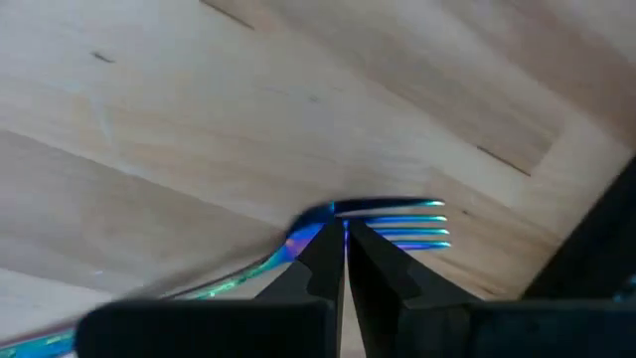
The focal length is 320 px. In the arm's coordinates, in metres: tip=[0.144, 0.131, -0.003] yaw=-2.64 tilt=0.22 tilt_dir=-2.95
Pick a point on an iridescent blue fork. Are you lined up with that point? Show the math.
Iridescent blue fork: pixel (398, 228)
Where the gripper would land: (339, 215)
Offset right in the image ≈ 0.024 m
Offset up in the image ≈ -0.009 m
Image right, in the arm's axes = (cos(yaw), sin(yaw)) = (cos(-2.64), sin(-2.64)) = (-0.877, -0.481)
Image up, in the arm's axes = (-sin(yaw), cos(yaw)) = (0.481, -0.877)
Move = offset right × image right + offset up × image up = 0.024 × (-0.877, -0.481) + (-0.009) × (0.481, -0.877) = (-0.025, -0.004) m
Goal = tip + move = (0.144, 0.131) + (-0.025, -0.004) = (0.119, 0.127) m
Length of the move = √((-0.025)² + (-0.004)²) = 0.025 m
Lined up (within 0.02 m)? 0.025 ≥ 0.02, so no
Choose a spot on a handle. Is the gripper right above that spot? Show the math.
Handle: pixel (224, 286)
Where the gripper would land: (339, 215)
Offset right in the image ≈ -0.044 m
Offset up in the image ≈ -0.025 m
Image right, in the arm's axes = (cos(yaw), sin(yaw)) = (cos(-2.64), sin(-2.64)) = (-0.877, -0.481)
Image up, in the arm's axes = (-sin(yaw), cos(yaw)) = (0.481, -0.877)
Move = offset right × image right + offset up × image up = -0.044 × (-0.877, -0.481) + (-0.025) × (0.481, -0.877) = (0.027, 0.043) m
Goal = tip + move = (0.144, 0.131) + (0.027, 0.043) = (0.171, 0.174) m
Length of the move = √(0.027² + 0.043²) = 0.051 m
Lined up (within 0.02 m)? 0.051 ≥ 0.02, so no
